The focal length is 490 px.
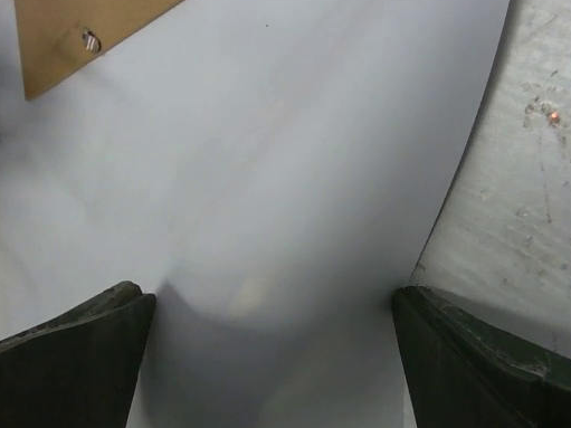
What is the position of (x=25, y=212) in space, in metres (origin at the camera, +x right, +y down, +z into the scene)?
(-0.188, -0.001, 0.346)

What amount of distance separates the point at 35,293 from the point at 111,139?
15.6cm

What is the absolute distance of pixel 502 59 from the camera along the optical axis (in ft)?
0.43

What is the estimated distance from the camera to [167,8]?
222 millimetres

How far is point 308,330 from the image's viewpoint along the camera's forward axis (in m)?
0.17

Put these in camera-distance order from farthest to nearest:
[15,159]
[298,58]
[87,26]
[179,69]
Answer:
[15,159] → [87,26] → [179,69] → [298,58]

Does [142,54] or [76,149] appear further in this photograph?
[76,149]

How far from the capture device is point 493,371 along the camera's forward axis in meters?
0.08

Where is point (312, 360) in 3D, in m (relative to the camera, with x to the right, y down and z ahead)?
(0.009, 0.051, 0.168)

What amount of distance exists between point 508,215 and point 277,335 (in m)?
0.09

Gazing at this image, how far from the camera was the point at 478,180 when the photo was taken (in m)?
0.14

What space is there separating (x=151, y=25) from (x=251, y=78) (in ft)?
0.24

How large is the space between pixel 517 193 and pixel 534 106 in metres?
0.02

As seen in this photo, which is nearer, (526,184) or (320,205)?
(526,184)

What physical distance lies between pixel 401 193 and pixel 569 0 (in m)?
0.06

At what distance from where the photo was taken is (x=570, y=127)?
0.12 metres

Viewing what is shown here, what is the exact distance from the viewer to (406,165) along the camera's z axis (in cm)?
14.8

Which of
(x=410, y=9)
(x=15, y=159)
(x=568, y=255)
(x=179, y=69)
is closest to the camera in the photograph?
(x=568, y=255)

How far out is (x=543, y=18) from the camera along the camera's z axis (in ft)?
0.40

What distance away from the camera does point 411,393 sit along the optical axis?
0.433 feet

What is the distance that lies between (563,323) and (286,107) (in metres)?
0.11

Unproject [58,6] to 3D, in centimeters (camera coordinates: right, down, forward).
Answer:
(-13.6, -12.4, 29.1)

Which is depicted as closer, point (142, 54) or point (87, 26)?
point (142, 54)
